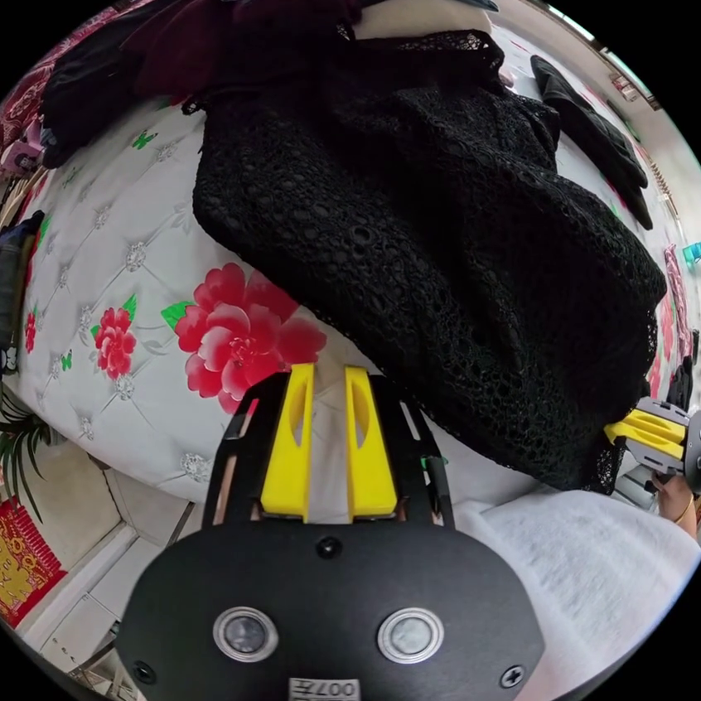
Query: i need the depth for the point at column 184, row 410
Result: about 8.9 inches
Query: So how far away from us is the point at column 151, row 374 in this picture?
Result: about 8.8 inches
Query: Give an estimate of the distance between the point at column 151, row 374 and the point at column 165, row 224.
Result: about 7.7 inches
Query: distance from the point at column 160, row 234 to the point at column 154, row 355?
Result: about 6.2 inches
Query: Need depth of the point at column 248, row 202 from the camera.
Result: about 6.1 inches
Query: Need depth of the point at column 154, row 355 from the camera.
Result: about 8.8 inches
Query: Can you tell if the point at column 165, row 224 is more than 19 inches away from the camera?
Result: no
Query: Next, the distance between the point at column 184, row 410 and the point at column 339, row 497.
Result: about 8.3 inches
